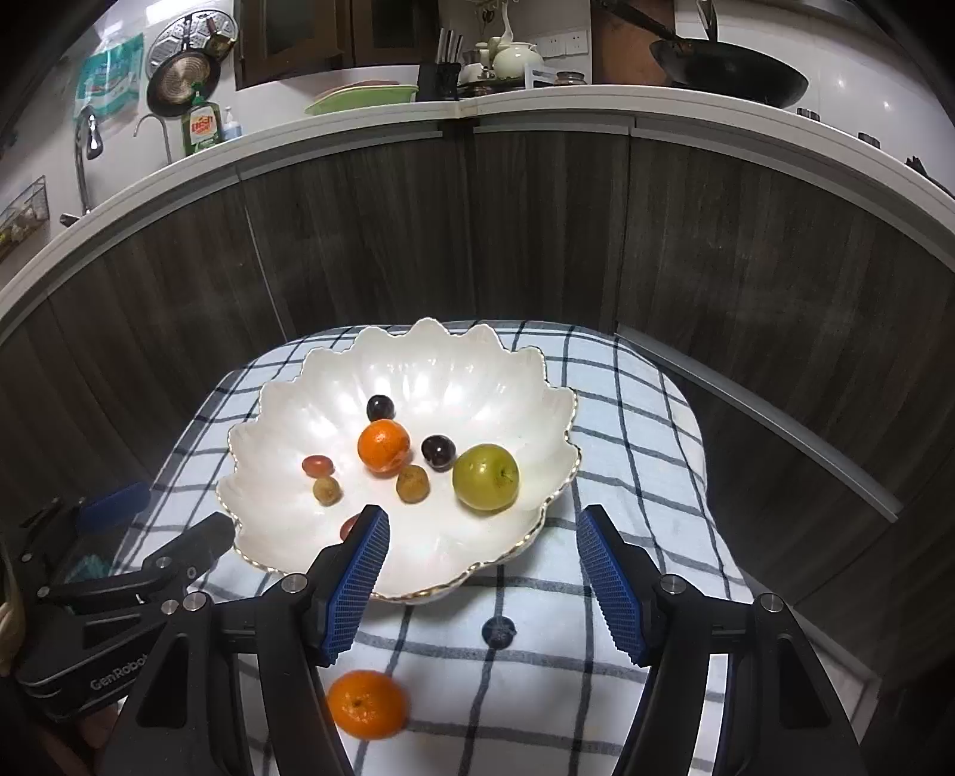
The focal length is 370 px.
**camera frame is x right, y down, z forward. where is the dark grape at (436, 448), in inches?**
-1.5, 1.2, 11.6

